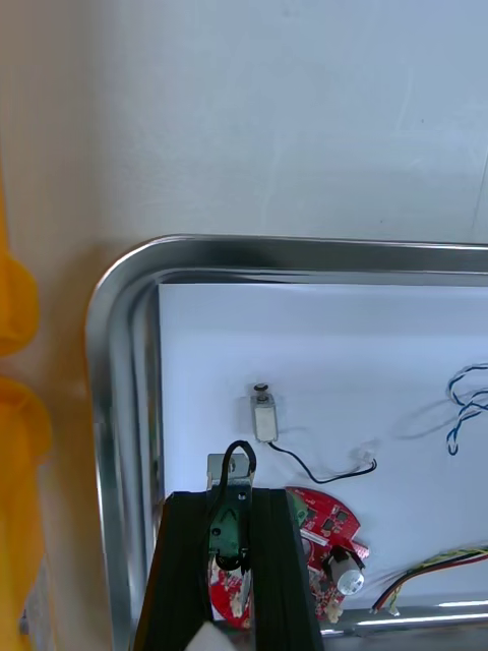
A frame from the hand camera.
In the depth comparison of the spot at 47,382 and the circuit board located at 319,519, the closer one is the spot at 47,382.
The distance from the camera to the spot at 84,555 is 22 cm.
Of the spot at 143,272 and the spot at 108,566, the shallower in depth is the spot at 143,272.
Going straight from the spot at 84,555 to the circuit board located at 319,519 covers 13 cm.
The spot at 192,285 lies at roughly 18 cm from the camera.
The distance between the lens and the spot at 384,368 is 20 cm.
